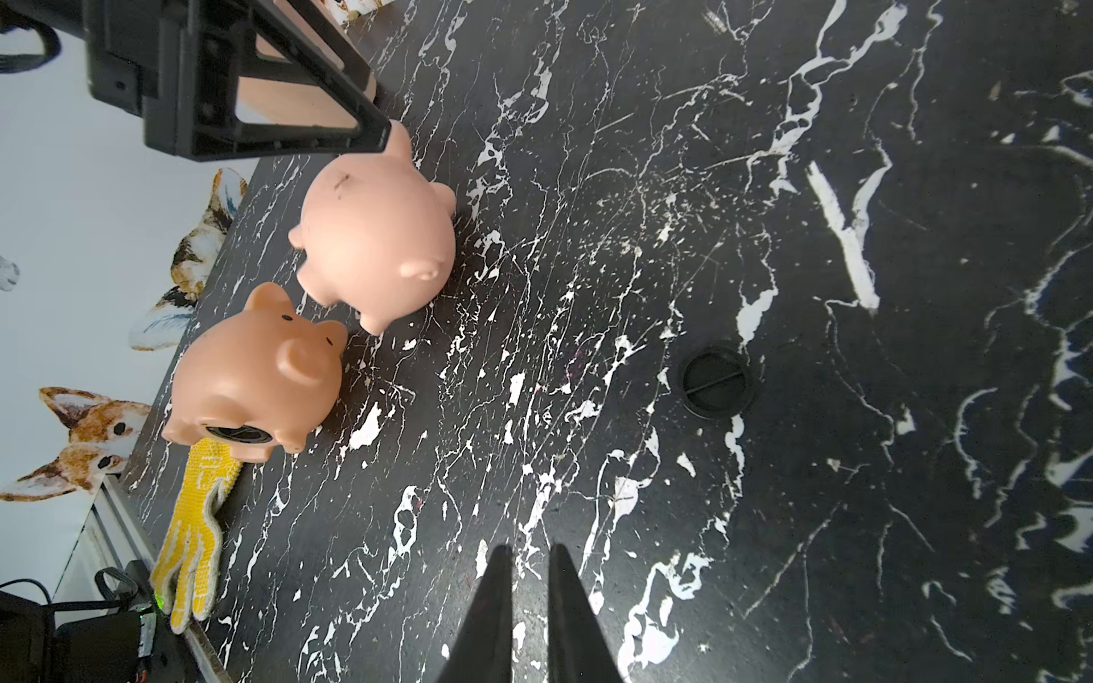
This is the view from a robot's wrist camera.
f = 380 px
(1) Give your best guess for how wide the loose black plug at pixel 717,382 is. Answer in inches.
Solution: 1.5in
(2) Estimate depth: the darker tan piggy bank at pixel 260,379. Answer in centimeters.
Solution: 27.4cm
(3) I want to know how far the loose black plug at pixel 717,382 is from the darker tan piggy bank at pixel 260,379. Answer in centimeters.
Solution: 29.9cm
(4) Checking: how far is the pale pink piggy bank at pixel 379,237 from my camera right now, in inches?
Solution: 9.8in
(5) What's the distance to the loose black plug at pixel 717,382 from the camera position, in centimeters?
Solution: 19.4cm
